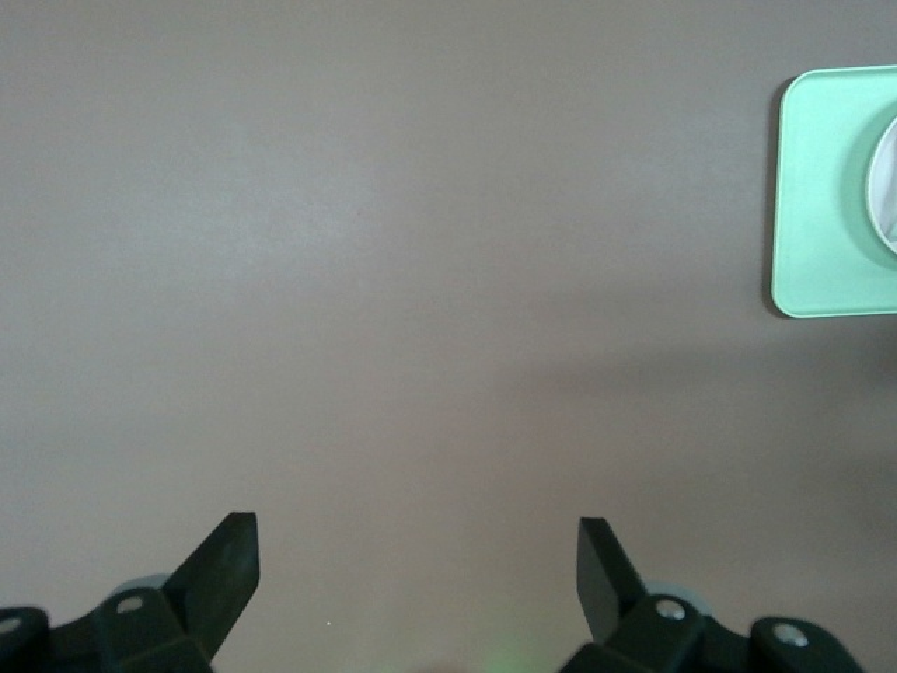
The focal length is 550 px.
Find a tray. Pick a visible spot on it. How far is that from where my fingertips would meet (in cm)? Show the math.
Where the fingertips would meet: at (418, 548), depth ≈ 16.4 cm
Tray: at (833, 265), depth ≈ 61.1 cm
Forward = object depth − fingertip depth = 61.1 − 16.4 = 44.7 cm
Right of the fingertips ≈ 44.2 cm
Down from the fingertips ≈ -15.0 cm
Straight-line distance = √(forward² + right² + down²) = √(44.7² + 44.2² + (-15.0)²) = 64.6 cm
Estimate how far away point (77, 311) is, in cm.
61.7
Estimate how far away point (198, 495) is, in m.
0.655
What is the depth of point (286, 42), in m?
0.571
